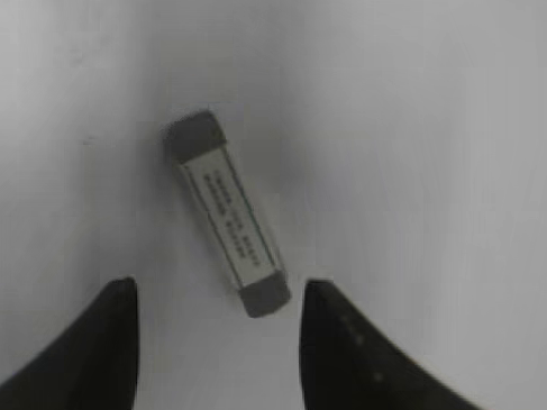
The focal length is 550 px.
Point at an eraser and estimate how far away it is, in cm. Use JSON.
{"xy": [197, 143], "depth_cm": 15.6}
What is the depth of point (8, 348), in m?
0.175
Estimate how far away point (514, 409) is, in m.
0.216
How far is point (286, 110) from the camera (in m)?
0.164
